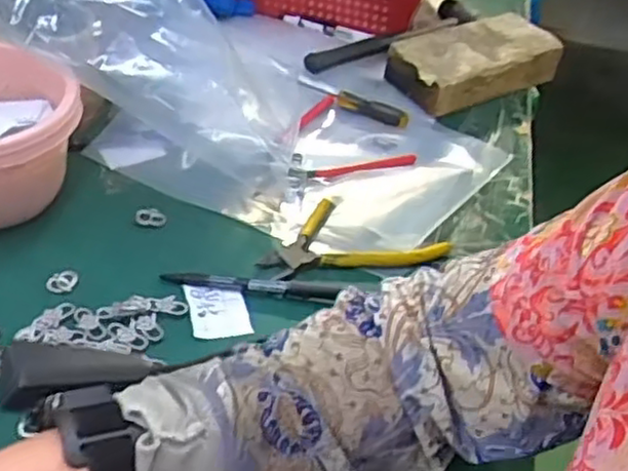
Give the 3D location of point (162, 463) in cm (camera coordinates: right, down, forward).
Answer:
(-6.7, 10.1, 32.5)

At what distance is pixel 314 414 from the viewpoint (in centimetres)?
37.2

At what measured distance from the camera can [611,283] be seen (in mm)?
309

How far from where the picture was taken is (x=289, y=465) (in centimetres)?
37.4

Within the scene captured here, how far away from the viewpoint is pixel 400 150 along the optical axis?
697mm

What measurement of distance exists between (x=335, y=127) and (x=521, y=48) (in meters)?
0.245

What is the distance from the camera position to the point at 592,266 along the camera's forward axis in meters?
0.319

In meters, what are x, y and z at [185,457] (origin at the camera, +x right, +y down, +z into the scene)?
(-0.058, 0.100, 0.328)

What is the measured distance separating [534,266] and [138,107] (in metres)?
0.359

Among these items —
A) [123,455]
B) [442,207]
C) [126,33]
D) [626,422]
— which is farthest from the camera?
[442,207]

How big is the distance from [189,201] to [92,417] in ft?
1.025

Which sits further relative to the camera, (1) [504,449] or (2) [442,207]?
(2) [442,207]

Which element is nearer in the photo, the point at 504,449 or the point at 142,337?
the point at 504,449

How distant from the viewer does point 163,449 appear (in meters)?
0.322

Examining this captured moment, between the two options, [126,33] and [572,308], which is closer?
[572,308]

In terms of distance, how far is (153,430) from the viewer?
326 millimetres

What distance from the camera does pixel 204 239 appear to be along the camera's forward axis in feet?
1.901

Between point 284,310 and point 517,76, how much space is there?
1.395ft

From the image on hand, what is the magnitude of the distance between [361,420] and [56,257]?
0.282 metres

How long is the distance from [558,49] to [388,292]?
0.510m

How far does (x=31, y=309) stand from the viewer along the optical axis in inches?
19.99

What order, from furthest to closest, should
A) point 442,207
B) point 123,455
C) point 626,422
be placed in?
1. point 442,207
2. point 123,455
3. point 626,422

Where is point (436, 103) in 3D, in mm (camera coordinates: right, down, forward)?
(126, -136, 757)
